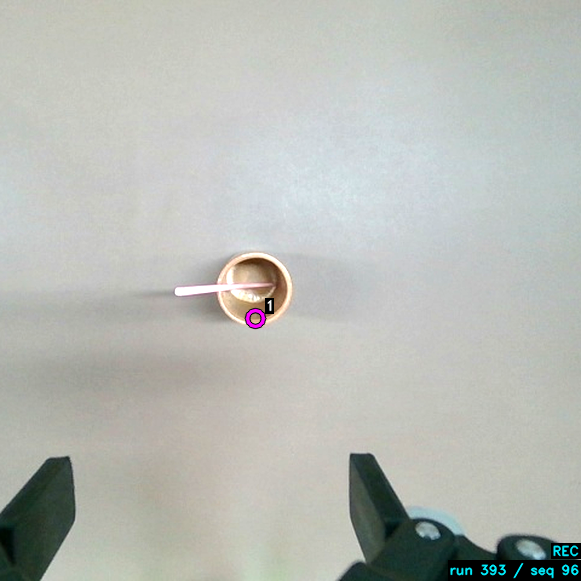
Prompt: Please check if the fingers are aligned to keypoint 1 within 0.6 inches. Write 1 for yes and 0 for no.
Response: 0

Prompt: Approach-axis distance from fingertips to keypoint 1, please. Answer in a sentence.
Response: It's 16.5 inches.

